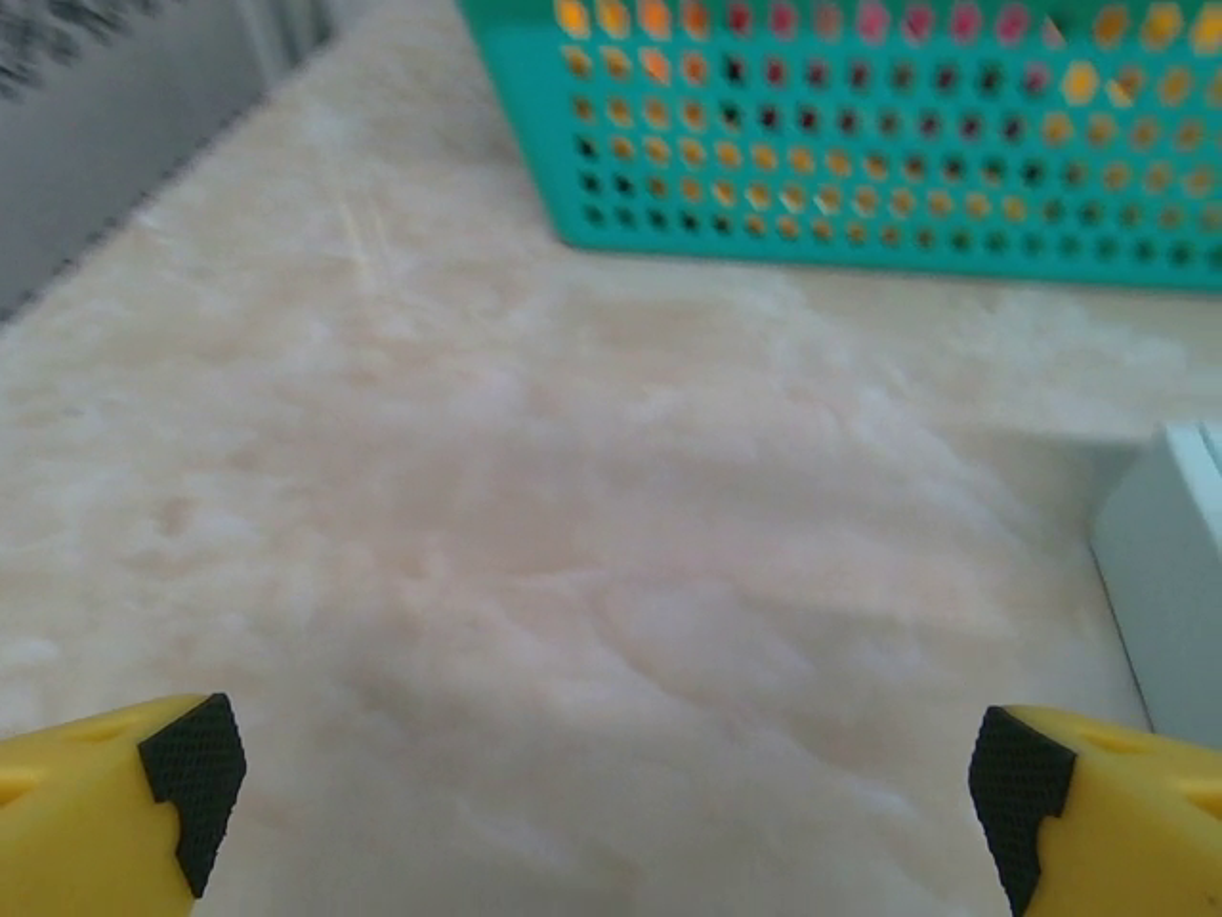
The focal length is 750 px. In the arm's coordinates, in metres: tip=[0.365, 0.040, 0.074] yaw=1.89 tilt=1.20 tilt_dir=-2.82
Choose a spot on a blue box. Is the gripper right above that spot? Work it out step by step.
Blue box: at (1171, 574)
Where the gripper would land: (605, 875)
Gap right in the picture ≈ 0.113 m
Gap up in the picture ≈ 0.048 m
Picture right, in the arm's axes = (cos(yaw), sin(yaw)) = (cos(1.89), sin(1.89)) = (-0.314, 0.949)
Picture up, in the arm's axes = (-sin(yaw), cos(yaw)) = (-0.949, -0.314)
Move = gap right * picture right + gap up * picture up = 0.113 * (-0.314, 0.949) + 0.048 * (-0.949, -0.314) = (-0.081, 0.092) m
Goal = tip + move = (0.365, 0.040) + (-0.081, 0.092) = (0.284, 0.132) m
Distance to move = sqrt((-0.081)^2 + 0.092^2) = 0.123 m
Lined up (within 0.02 m)? 0.123 >= 0.02, so no
